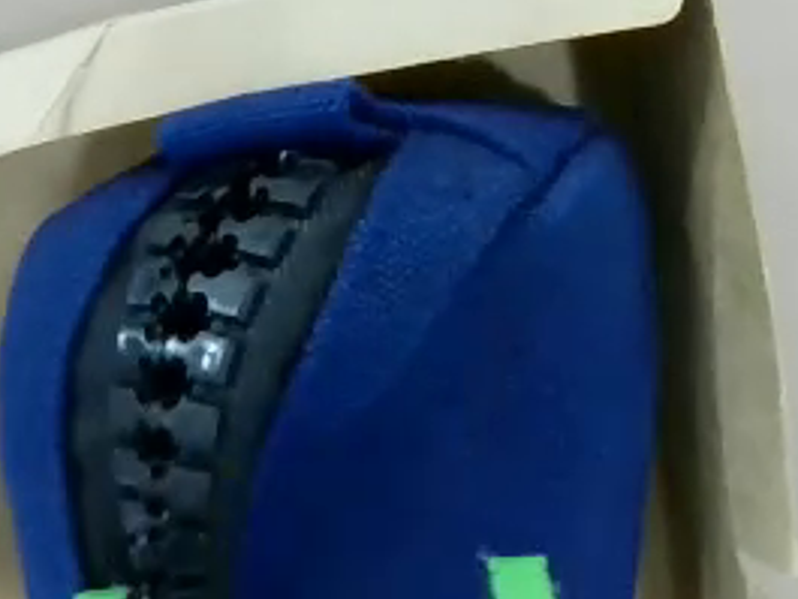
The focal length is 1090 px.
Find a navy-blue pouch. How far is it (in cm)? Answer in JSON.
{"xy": [332, 359], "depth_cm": 13.5}
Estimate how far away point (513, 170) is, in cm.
14.4
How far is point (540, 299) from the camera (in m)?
0.15
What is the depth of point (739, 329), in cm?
17.1
